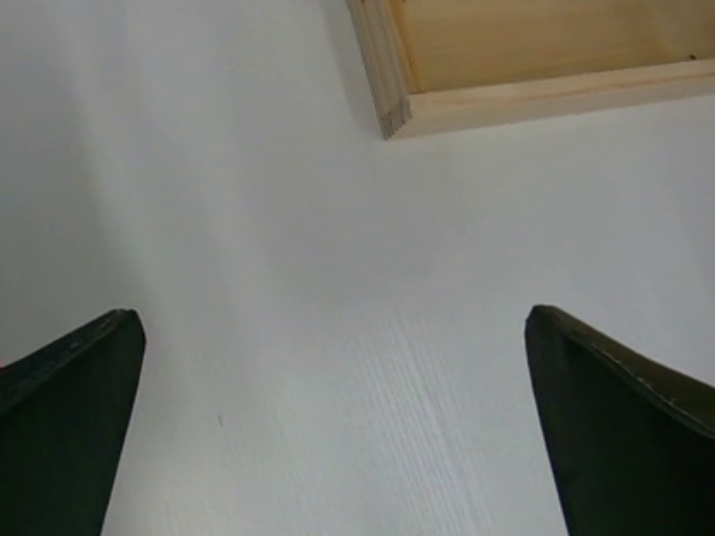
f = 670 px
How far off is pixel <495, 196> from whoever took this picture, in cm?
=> about 52.9 centimeters
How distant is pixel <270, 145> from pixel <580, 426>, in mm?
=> about 388 millimeters
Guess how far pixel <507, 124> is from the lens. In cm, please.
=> about 54.4 centimeters
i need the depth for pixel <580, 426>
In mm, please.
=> about 119 millimeters
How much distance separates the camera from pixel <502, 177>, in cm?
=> about 53.4 centimeters
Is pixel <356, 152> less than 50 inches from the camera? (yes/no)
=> yes
